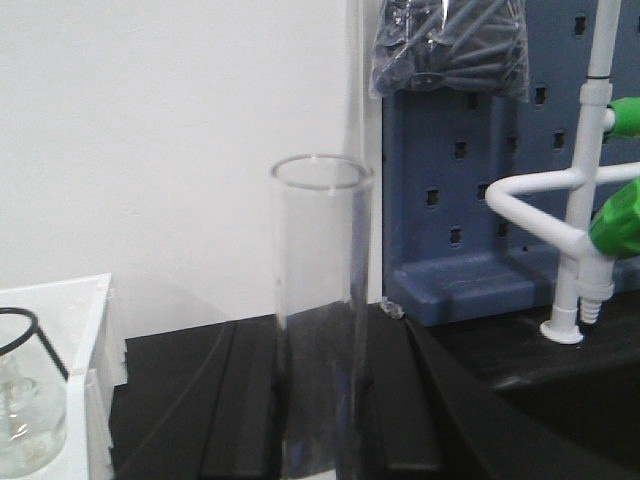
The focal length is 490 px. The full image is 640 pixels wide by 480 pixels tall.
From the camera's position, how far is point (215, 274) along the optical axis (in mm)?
610

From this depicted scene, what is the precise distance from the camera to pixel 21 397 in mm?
406

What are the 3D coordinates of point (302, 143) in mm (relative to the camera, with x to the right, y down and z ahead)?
(-20, -98, 588)

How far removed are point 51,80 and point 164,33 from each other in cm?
12.3

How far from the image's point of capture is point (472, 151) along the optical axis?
61.4cm

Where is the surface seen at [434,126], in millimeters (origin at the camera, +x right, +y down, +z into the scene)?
(137, -119, 590)

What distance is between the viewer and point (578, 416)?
530mm

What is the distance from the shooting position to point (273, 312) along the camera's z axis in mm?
647

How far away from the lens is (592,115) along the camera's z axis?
0.481 meters

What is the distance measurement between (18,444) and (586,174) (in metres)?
0.565

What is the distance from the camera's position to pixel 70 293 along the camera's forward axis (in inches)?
19.63

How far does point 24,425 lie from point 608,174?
22.93 inches

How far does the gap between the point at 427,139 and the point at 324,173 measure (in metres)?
0.526

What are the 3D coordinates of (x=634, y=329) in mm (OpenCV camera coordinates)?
(365, 120, 578)

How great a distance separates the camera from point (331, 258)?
3.60 inches

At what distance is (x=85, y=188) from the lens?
543mm

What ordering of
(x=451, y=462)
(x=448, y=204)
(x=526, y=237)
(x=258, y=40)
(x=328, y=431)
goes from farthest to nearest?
(x=526, y=237) > (x=448, y=204) > (x=258, y=40) > (x=328, y=431) > (x=451, y=462)

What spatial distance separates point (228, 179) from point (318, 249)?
0.503 metres

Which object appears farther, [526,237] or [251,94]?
[526,237]

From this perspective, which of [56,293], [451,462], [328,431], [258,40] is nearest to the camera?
[451,462]

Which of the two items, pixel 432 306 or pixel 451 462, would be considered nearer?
pixel 451 462

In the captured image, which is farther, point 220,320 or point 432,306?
point 220,320

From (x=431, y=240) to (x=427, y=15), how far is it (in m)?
0.274
